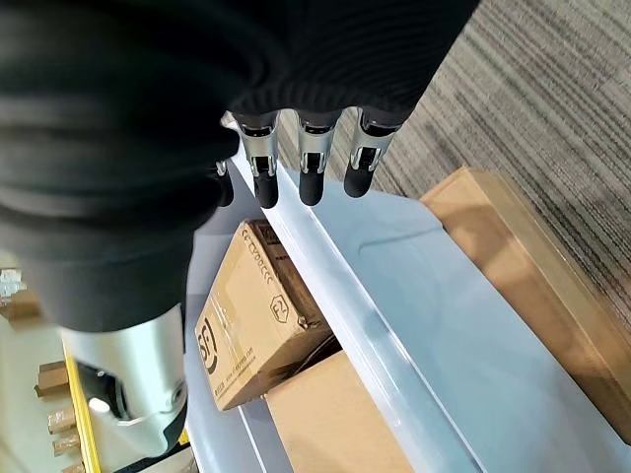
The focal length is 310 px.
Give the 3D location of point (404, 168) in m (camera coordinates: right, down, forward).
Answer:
(0.213, -0.169, 0.636)

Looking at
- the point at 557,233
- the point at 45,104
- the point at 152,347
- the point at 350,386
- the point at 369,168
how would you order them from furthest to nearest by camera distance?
1. the point at 557,233
2. the point at 350,386
3. the point at 369,168
4. the point at 152,347
5. the point at 45,104

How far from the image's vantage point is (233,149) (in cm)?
6.3

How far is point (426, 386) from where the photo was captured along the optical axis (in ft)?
0.449

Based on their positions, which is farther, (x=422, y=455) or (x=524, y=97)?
(x=524, y=97)

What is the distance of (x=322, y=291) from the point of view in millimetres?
167

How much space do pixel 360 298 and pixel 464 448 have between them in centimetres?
7.5

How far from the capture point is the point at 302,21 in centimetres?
5.4

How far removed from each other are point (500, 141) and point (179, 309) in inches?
23.78

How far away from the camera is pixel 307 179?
0.158 meters

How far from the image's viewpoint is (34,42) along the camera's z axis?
0.037 meters

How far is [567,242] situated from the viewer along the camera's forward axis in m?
0.464

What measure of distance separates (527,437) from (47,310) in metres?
0.258

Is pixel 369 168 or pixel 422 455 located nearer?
pixel 422 455

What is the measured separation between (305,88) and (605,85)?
0.584 meters

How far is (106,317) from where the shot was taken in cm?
6.1

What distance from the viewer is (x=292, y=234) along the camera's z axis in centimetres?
18.8

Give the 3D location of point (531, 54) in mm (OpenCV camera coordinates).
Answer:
(359, -306, 477)

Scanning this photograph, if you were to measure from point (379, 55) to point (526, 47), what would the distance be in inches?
23.78

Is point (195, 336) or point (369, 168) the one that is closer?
point (369, 168)

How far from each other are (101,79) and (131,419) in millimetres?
76

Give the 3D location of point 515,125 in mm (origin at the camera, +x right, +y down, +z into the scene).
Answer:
(345, -203, 499)

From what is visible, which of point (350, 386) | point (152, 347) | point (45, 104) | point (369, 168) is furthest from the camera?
point (350, 386)
